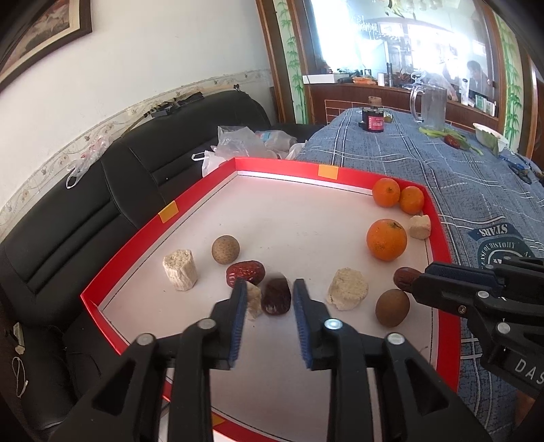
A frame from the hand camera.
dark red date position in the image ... (276,296)
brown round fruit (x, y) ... (392,307)
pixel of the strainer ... strainer not visible
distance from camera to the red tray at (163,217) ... 0.195 m
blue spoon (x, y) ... not in this picture
